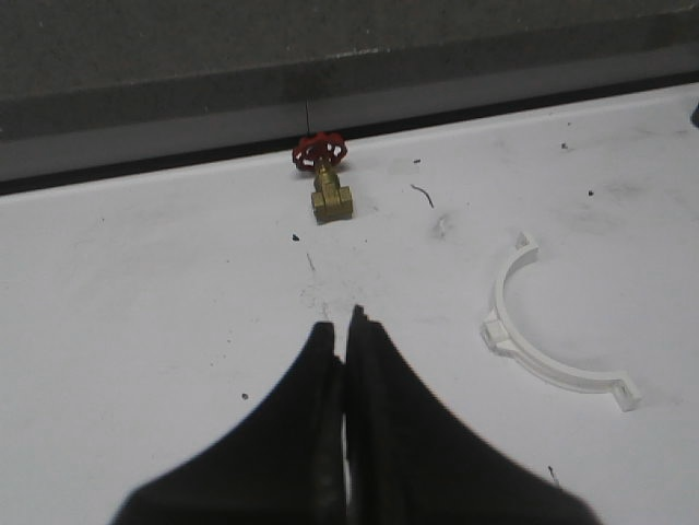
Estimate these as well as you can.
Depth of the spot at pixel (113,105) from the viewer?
Close to 45.7 cm.

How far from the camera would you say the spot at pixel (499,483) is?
6.2 cm, roughly.

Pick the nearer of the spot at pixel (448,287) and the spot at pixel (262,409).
the spot at pixel (262,409)

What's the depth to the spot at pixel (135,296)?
The depth is 42.5 cm.

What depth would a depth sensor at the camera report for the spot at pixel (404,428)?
About 7.5 cm from the camera.

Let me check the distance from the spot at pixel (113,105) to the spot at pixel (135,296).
It's about 16.5 cm.

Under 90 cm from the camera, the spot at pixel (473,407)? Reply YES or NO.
YES.

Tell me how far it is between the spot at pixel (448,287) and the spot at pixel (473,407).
9.9 cm

